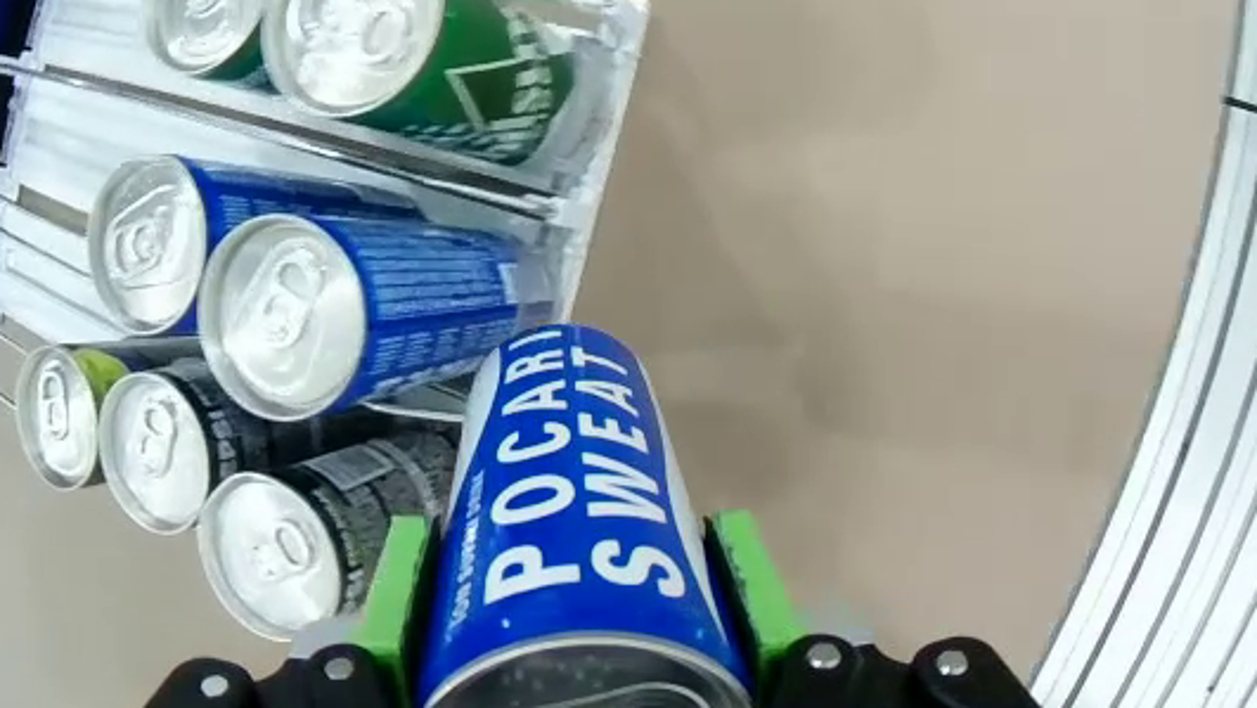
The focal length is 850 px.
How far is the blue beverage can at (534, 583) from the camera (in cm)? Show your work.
Physical size: about 4.2 cm
Endpoints: (433, 588), (710, 575)
Size in the image = sqrt((710 - 433)^2 + (588 - 575)^2) = 277 px
Depth = focal length * physical size / size in the image = 850 * 4.2 / 277 = 12.9 cm
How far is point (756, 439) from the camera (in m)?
0.311
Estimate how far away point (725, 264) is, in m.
0.310
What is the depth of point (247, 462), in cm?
24.6
